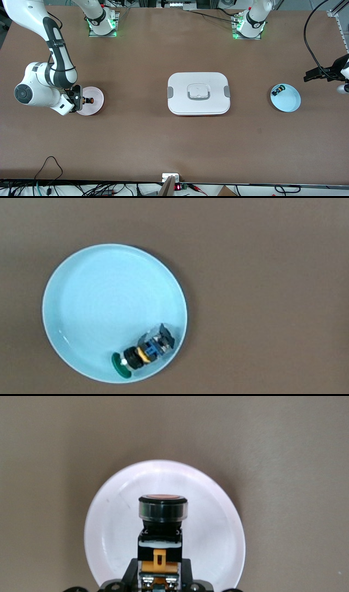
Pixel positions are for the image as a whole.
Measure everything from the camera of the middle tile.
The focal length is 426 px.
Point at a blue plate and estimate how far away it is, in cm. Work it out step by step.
Position in the image: (96, 305)
Endpoints: (42, 314), (187, 314)
Apparent size = 187 - 42 = 145 px
Real size ≈ 18.6 cm
Depth = focal length × real size / apparent size = 426 × 18.6 / 145 = 54.6 cm
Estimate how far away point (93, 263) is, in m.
0.540
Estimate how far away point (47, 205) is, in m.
0.527
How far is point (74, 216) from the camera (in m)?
0.530
